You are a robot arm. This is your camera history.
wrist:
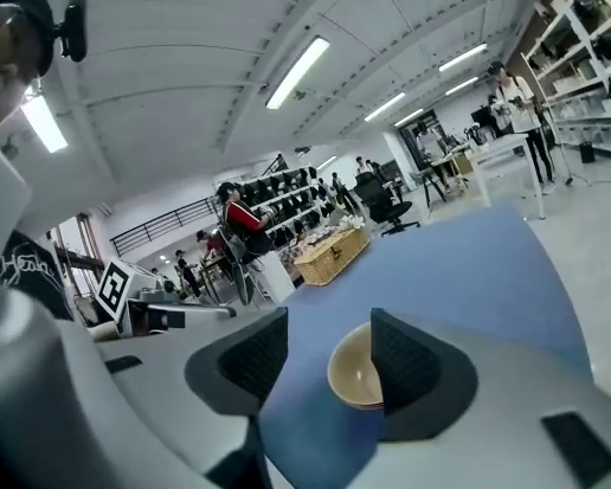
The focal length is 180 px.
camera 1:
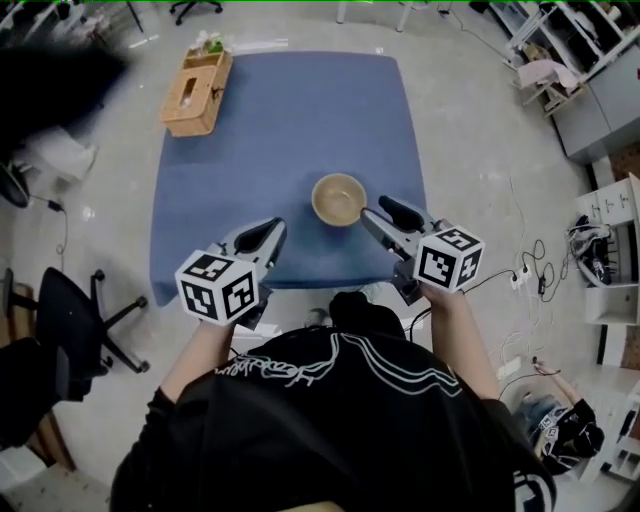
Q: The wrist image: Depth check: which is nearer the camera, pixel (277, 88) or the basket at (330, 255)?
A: the basket at (330, 255)
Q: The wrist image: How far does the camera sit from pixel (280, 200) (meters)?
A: I'd estimate 3.02 meters.
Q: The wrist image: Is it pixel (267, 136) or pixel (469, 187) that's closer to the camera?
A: The closer one is pixel (469, 187).
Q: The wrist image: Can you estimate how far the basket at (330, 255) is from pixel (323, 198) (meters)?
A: Straight line: 3.26 meters.
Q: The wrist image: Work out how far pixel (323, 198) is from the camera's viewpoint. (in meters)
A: The depth is 3.68 meters.
